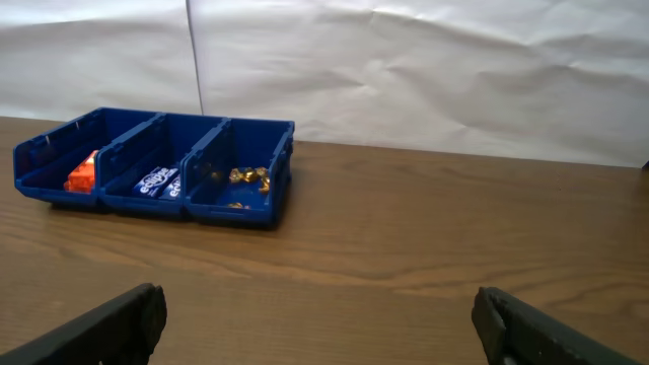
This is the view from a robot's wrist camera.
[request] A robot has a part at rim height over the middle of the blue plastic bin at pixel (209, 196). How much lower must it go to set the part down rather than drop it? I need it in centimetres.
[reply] 8 cm
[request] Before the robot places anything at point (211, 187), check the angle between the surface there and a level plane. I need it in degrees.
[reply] 87 deg
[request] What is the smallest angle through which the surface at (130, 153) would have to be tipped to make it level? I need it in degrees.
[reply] 88 deg
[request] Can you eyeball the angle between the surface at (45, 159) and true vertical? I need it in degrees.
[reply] 3 deg
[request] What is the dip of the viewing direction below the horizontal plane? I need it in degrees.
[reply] 30 deg
